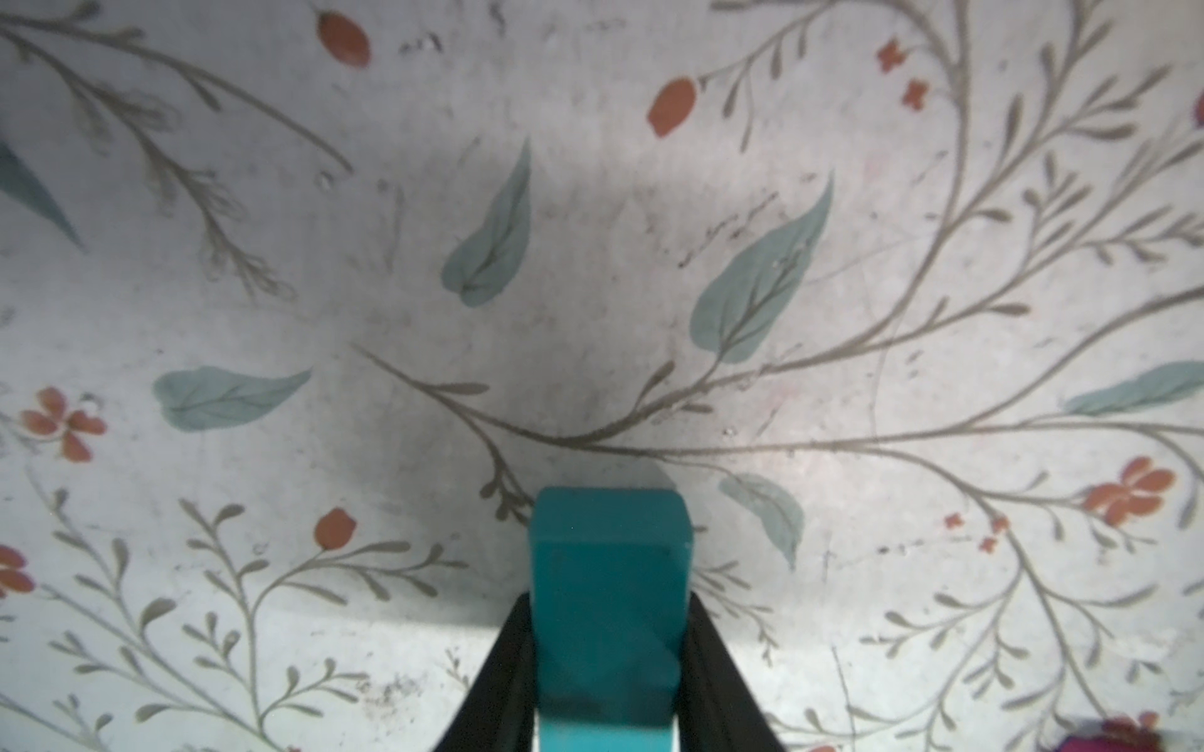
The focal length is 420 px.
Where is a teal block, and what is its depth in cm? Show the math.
Position in the image: (612, 539)
Opposite edges: (532, 619), (685, 619)
Span in the image = 685 - 532 = 153 px
True span ≈ 2.8 cm
Distance = focal length × true span / span in the image = 420 × 2.8 / 153 = 7.7 cm
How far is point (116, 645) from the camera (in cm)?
10.1
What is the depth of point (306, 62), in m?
0.06
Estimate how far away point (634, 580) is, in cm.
7.5
